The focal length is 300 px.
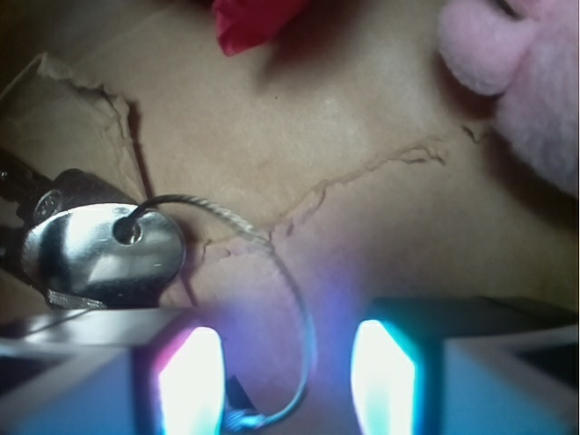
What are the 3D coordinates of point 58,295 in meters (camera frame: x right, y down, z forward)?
(-0.051, 0.017, 0.067)

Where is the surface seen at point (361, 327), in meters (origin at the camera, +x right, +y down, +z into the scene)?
(0.019, 0.023, 0.066)

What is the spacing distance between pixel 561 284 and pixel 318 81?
0.243 feet

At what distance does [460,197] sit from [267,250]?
0.04 metres

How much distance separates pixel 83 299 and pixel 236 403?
43 millimetres

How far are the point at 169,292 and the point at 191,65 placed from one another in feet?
0.18

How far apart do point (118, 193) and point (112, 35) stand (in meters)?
0.04

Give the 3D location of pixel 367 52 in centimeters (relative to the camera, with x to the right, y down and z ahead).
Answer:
(2.2, -4.0, 6.9)

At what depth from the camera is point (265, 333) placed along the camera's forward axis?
68 millimetres

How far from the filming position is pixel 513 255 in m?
0.06

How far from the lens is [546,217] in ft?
0.21

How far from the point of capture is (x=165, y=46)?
0.239 feet

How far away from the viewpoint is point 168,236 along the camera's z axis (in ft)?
0.22

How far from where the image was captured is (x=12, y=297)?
7.3 cm

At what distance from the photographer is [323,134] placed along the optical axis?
6.9 centimetres

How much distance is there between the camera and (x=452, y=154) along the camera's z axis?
0.07 m

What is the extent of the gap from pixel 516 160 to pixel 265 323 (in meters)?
0.07

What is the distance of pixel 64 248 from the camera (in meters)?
0.07
